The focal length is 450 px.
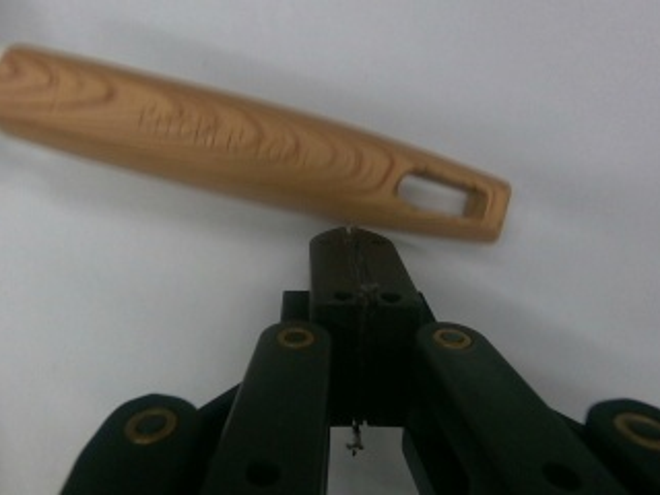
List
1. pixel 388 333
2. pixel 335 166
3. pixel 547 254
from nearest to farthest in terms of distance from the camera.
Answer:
pixel 388 333 → pixel 335 166 → pixel 547 254

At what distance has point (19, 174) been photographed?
0.114 metres

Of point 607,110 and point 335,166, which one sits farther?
point 607,110

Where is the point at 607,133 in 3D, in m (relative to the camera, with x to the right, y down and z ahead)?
(0.077, -0.032, 0.130)

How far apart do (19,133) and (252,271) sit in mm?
61

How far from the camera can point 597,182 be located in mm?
126

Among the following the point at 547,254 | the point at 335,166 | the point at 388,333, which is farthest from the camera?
the point at 547,254

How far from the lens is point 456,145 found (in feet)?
0.411

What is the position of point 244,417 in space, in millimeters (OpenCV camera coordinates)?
(-11, 21, 55)

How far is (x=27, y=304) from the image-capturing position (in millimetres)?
106

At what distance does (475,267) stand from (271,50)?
0.273 feet

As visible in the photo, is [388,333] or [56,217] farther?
[56,217]

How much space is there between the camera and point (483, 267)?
117 mm

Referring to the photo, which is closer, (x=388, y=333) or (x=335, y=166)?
(x=388, y=333)

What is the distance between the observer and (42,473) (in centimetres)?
9.7

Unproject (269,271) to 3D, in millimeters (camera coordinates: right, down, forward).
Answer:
(-16, 6, 113)

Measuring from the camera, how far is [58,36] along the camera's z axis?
12.5 centimetres

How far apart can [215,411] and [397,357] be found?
3.2cm

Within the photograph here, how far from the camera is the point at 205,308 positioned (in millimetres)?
109

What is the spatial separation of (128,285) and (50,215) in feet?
0.094

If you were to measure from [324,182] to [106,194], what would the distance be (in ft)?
0.195

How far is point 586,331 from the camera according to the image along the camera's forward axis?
11.5cm

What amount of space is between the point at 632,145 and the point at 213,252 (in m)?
0.119
